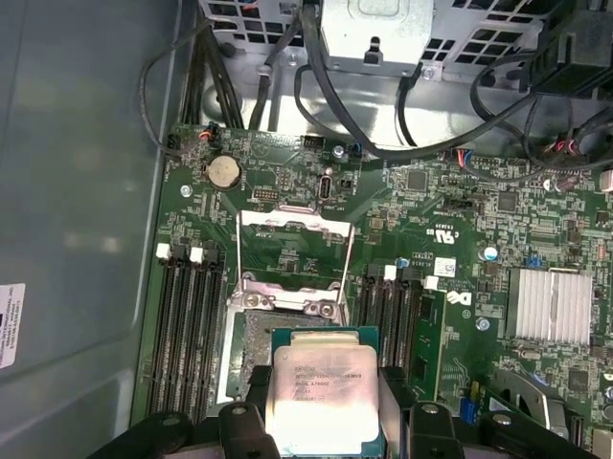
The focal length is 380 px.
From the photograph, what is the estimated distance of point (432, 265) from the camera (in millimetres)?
238

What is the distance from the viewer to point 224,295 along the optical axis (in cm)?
23.8

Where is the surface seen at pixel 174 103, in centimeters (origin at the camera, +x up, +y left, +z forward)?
(8.7, 8.6, 25.3)

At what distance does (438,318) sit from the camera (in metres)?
0.206

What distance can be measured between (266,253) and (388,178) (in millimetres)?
91

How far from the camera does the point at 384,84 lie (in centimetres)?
26.0

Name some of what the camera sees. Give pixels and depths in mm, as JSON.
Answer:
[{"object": "cpu cover", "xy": [295, 216], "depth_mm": 240}, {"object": "finned heatsink", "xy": [547, 304], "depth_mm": 223}, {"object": "coin battery", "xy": [222, 172], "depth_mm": 238}]

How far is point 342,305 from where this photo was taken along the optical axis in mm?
234

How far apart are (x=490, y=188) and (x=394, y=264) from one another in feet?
0.258

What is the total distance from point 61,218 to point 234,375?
136 mm

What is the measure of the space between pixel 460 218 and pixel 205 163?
0.164 m

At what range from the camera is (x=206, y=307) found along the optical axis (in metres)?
0.237

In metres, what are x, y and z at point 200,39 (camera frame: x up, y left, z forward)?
(0.132, 0.070, 0.255)

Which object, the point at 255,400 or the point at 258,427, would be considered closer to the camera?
the point at 258,427

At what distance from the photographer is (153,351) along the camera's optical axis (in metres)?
0.234

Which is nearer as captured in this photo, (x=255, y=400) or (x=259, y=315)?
(x=255, y=400)

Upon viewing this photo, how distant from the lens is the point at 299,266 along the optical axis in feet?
0.785

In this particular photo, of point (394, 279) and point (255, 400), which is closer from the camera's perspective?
point (255, 400)
